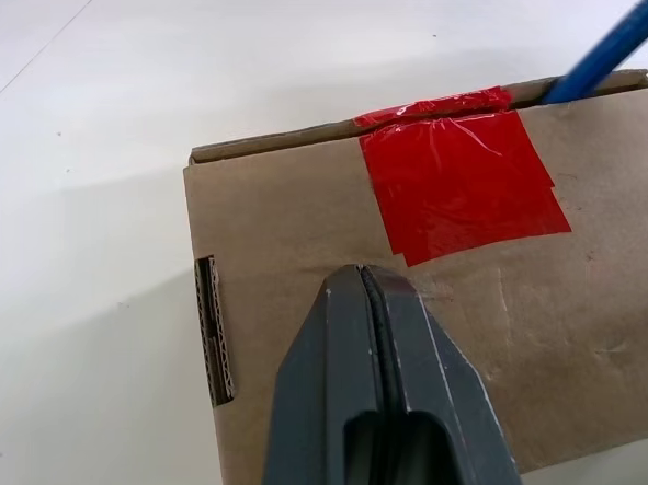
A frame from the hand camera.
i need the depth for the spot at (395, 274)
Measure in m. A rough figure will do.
0.09 meters
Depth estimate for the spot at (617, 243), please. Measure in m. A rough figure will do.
0.11 meters
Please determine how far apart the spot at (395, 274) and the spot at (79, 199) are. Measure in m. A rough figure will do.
0.14 meters
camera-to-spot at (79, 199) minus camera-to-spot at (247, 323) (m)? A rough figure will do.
0.07 meters
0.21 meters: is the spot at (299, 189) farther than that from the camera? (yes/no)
no
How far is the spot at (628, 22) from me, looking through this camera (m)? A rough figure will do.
0.11 meters
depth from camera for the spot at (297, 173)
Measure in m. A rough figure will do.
0.11 meters
